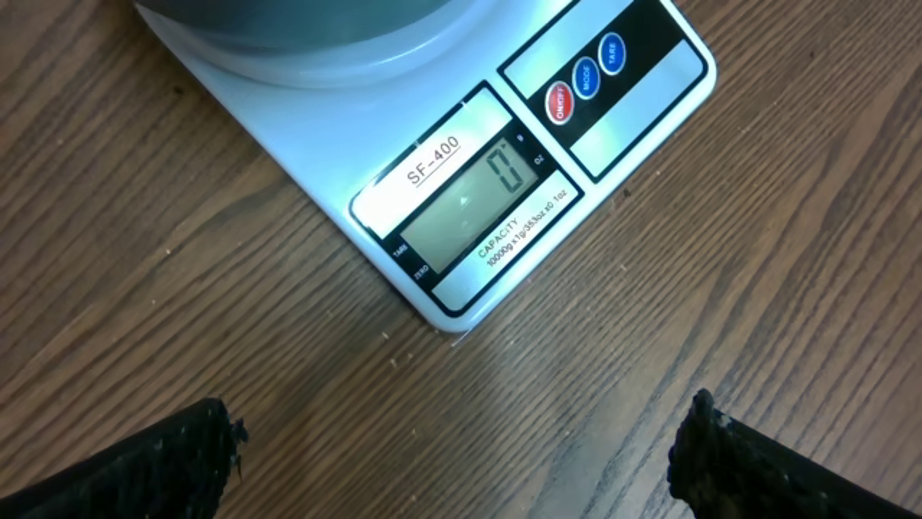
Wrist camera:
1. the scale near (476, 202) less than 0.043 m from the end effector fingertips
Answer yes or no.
no
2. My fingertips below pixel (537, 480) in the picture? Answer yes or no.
no
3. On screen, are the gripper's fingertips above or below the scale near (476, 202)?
below
